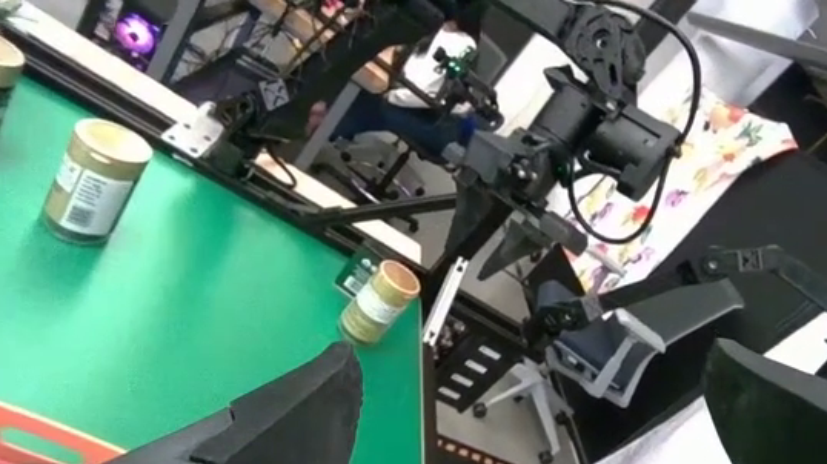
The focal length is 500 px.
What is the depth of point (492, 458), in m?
2.105
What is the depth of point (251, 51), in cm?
261.7
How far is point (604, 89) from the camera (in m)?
0.458
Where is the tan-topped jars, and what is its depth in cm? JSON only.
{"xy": [91, 175], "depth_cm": 44.8}
